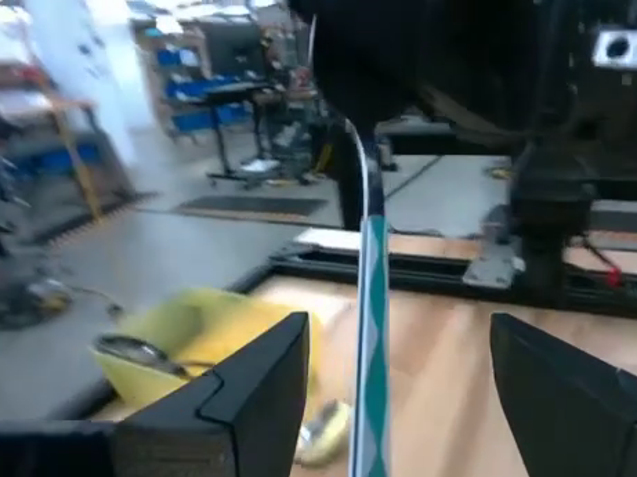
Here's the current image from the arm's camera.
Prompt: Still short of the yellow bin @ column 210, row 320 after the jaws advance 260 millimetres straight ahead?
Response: yep

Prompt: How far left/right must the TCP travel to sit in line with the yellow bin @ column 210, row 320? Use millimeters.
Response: 179 to the left

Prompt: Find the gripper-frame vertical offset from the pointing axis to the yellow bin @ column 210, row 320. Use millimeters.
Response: 185 down

